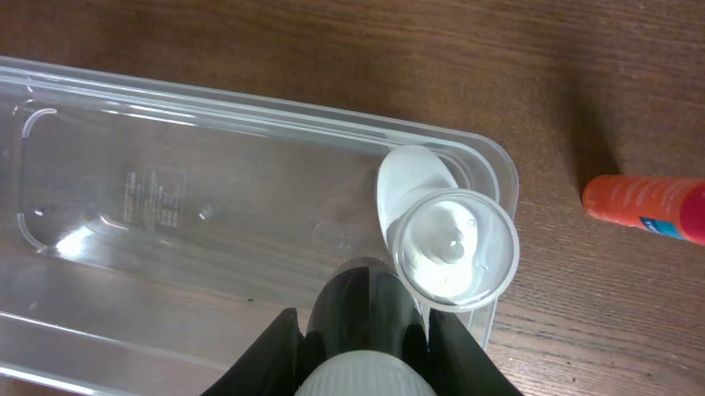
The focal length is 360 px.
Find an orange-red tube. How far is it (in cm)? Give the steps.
Position in the image: (651, 209)
Opposite edges: (642, 229), (646, 176)
Apparent size = sqrt((646 - 642)^2 + (229 - 176)^2) = 53 px
Actual size ≈ 2.6 cm
Distance from the camera = focal length * actual size / apparent size = 360 * 2.6 / 53 = 17.7 cm
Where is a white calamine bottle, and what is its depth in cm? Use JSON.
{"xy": [456, 244], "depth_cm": 15.0}
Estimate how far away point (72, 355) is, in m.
0.26
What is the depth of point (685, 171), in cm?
21.1
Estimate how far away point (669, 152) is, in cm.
21.1
